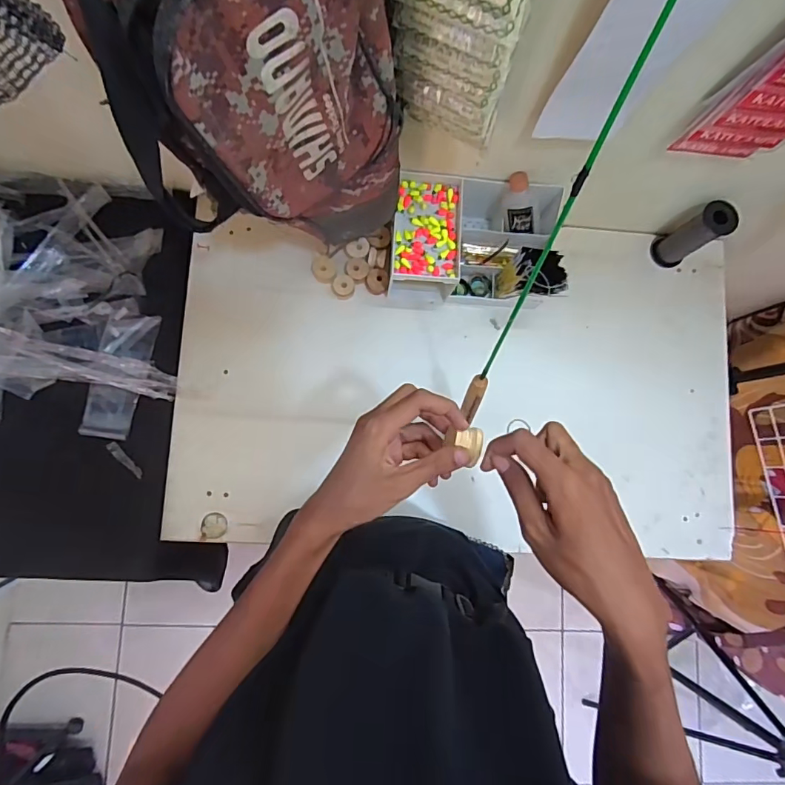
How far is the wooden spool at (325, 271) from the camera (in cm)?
70.1
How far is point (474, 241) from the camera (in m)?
0.648
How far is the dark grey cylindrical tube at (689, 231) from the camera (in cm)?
71.9
